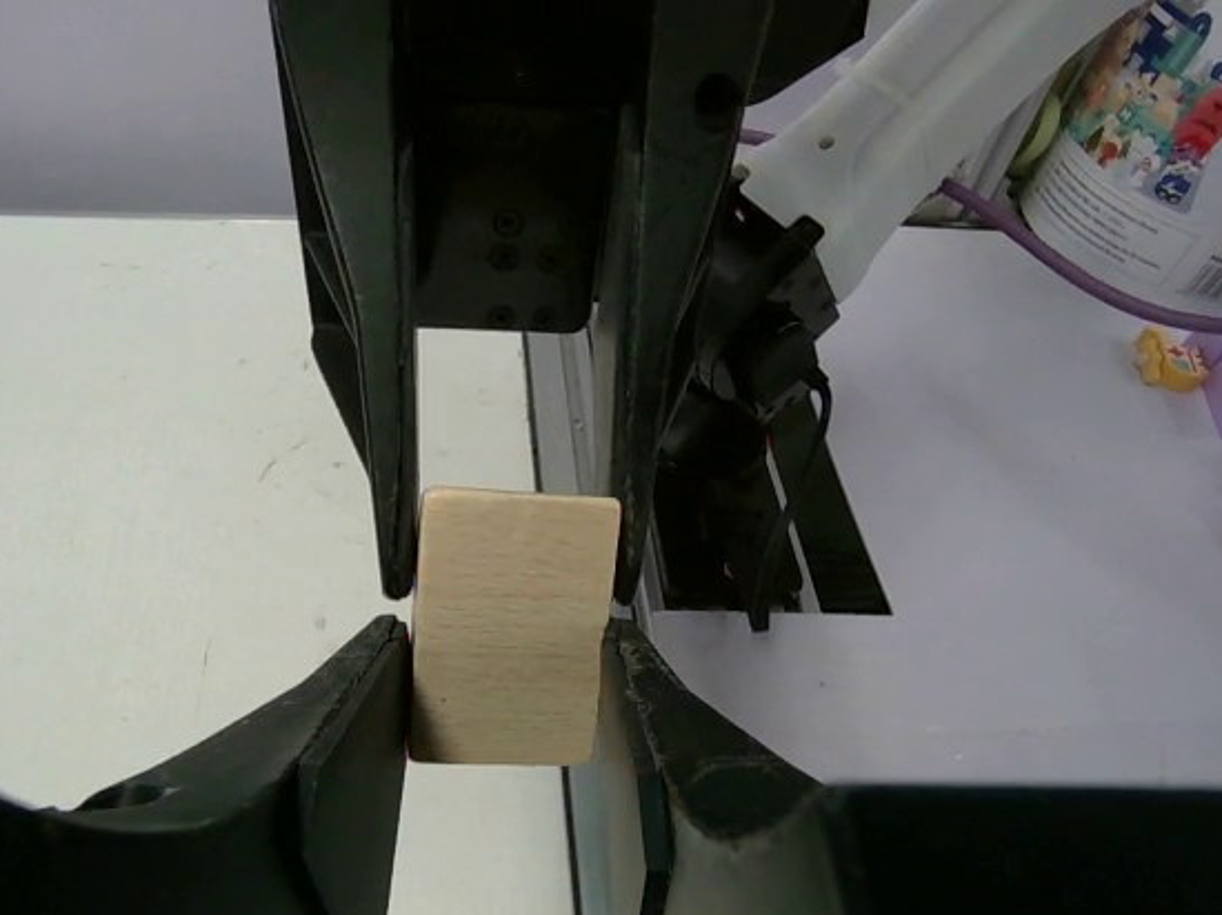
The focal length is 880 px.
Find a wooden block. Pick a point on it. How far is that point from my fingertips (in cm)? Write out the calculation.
Where the fingertips would meet: pixel (505, 639), depth ≈ 14.9 cm
Wooden block: pixel (516, 565), depth ≈ 13.7 cm
Ahead = object depth - fingertip depth = 13.7 - 14.9 = -1.2 cm
Right of the fingertips ≈ 0.2 cm
Down from the fingertips ≈ -1.3 cm
Straight-line distance = sqrt(ahead^2 + right^2 + down^2) = sqrt((-1.2)^2 + 0.2^2 + (-1.3)^2) = 1.8 cm
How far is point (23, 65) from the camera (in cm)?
56.8
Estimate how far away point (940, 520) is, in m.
0.482
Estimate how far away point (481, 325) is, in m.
0.195
